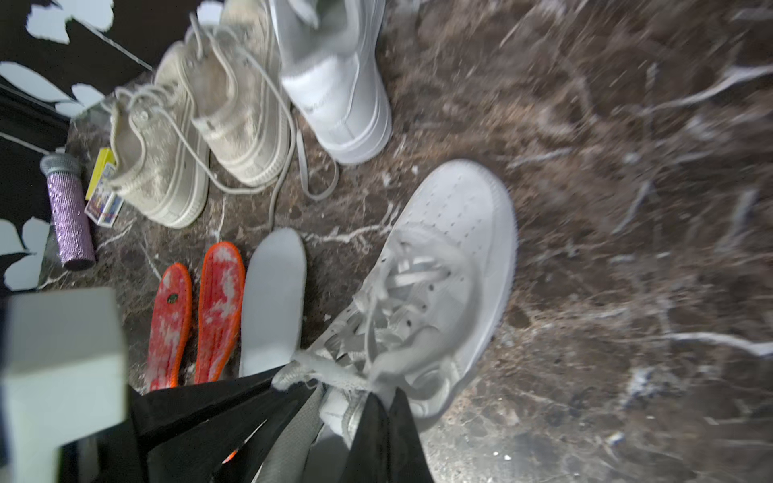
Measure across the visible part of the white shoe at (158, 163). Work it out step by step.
Physical size ≈ 22.0 cm
Opposite edges: (158, 222), (160, 64)
Apparent size = √((160 - 158)² + (222 - 64)²) = 158 px
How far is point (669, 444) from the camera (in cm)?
17.0
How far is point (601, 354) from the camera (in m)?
0.19
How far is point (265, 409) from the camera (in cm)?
14.0
